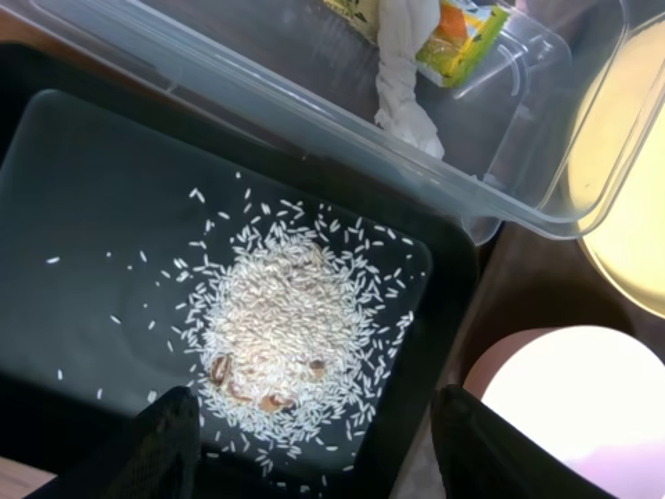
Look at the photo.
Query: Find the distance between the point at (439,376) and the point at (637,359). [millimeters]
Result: 105 millimeters
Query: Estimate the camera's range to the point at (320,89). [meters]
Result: 0.261 meters
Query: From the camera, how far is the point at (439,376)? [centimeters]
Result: 25.5 centimeters
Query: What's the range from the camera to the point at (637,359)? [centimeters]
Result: 24.7 centimeters
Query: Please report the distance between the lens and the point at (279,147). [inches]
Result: 9.7 inches
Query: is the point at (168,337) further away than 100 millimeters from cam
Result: yes
